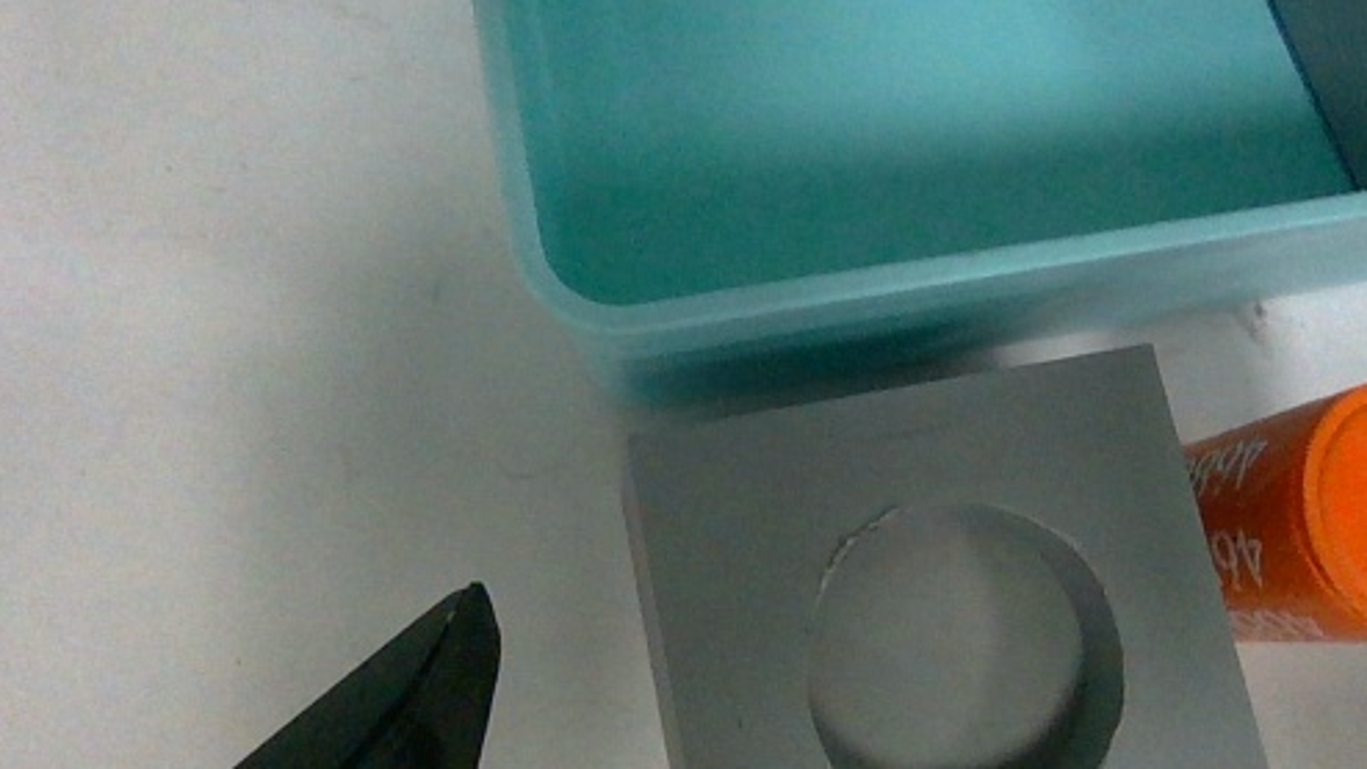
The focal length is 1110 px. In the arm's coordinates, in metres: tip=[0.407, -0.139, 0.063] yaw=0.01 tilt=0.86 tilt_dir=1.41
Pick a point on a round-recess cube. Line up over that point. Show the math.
Round-recess cube: pixel (961, 679)
Going straight down, the gripper lands at: (793, 648)
Gap right in the image ~ 0.027 m
Gap up in the image ~ -0.004 m
Image right, in the arm's axes = (cos(yaw), sin(yaw)) = (cos(0.01), sin(0.01)) = (1.000, 0.010)
Image up, in the arm's axes = (-sin(yaw), cos(yaw)) = (-0.010, 1.000)
Move = gap right * image right + gap up * image up = 0.027 * (1.000, 0.010) + (-0.004) * (-0.010, 1.000) = (0.027, -0.004) m
New position = tip + move = (0.407, -0.139) + (0.027, -0.004) = (0.434, -0.143) m
Length of the move = sqrt(0.027**2 + (-0.004)**2) = 0.027 m
Already lined up (within 0.02 m)? 0.027 >= 0.02, so no
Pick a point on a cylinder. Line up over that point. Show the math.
Cylinder: pixel (1365, 521)
Going straight down, the gripper lands at: (793, 648)
Gap right in the image ~ 0.097 m
Gap up in the image ~ 0.023 m
Image right, in the arm's axes = (cos(yaw), sin(yaw)) = (cos(0.01), sin(0.01)) = (1.000, 0.010)
Image up, in the arm's axes = (-sin(yaw), cos(yaw)) = (-0.010, 1.000)
Move = gap right * image right + gap up * image up = 0.097 * (1.000, 0.010) + 0.023 * (-0.010, 1.000) = (0.097, 0.024) m
New position = tip + move = (0.407, -0.139) + (0.097, 0.024) = (0.504, -0.115) m
Length of the move = sqrt(0.097**2 + 0.024**2) = 0.100 m
Already lined up (within 0.02 m)? 0.100 >= 0.02, so no
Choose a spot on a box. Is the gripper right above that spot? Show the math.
Box: pixel (881, 20)
Going straight down, the gripper lands at: (793, 648)
Gap right in the image ~ 0.032 m
Gap up in the image ~ 0.159 m
Image right, in the arm's axes = (cos(yaw), sin(yaw)) = (cos(0.01), sin(0.01)) = (1.000, 0.010)
Image up, in the arm's axes = (-sin(yaw), cos(yaw)) = (-0.010, 1.000)
Move = gap right * image right + gap up * image up = 0.032 * (1.000, 0.010) + 0.159 * (-0.010, 1.000) = (0.030, 0.159) m
New position = tip + move = (0.407, -0.139) + (0.030, 0.159) = (0.437, 0.020) m
Length of the move = sqrt(0.030**2 + 0.159**2) = 0.162 m
Lined up (within 0.02 m)? 0.162 >= 0.02, so no
